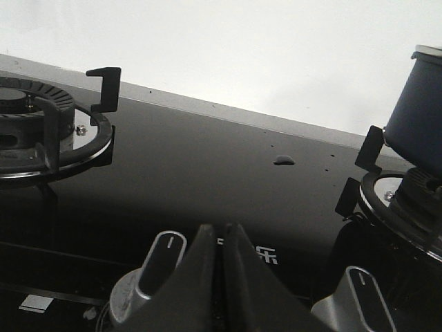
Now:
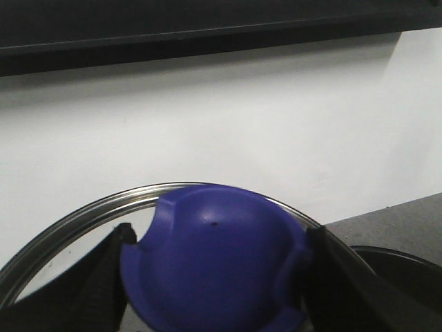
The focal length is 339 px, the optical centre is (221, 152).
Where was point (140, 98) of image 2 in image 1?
out of view
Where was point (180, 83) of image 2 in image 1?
out of view
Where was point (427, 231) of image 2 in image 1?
out of view
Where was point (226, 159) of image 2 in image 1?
[366, 30]
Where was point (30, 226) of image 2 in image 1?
[205, 19]
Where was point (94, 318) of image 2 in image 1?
on the gripper
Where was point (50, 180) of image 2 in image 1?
out of view
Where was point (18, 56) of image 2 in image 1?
out of view
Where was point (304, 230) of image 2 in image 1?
on the gripper
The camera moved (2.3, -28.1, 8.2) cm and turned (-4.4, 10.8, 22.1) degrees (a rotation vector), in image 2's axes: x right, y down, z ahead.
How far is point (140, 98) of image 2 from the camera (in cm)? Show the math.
In image 1: out of view, so can't triangulate
Depth ≈ 37.1 cm
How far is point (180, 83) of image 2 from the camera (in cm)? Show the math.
In image 1: out of view, so can't triangulate
Depth ≈ 37.8 cm
